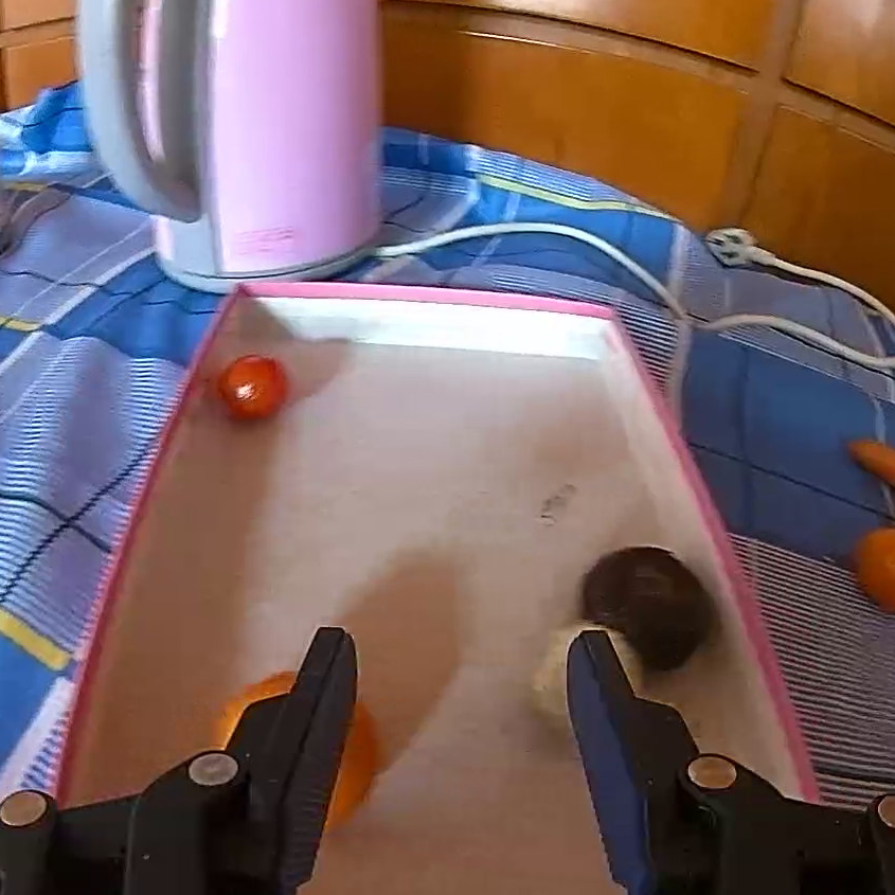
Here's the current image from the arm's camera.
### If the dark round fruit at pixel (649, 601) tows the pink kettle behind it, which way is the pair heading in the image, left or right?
Right.

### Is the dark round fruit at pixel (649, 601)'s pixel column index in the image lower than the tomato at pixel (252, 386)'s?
No.

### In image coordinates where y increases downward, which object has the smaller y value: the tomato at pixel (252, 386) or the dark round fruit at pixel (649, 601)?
The tomato.

